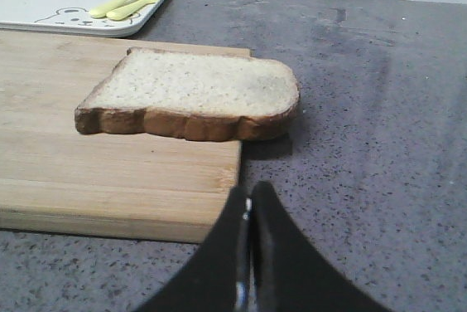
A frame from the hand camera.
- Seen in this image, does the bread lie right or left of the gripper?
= left
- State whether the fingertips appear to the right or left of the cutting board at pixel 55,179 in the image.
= right
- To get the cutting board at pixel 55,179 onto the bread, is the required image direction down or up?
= up
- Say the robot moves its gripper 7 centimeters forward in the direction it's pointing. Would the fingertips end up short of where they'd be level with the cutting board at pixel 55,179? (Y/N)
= Y
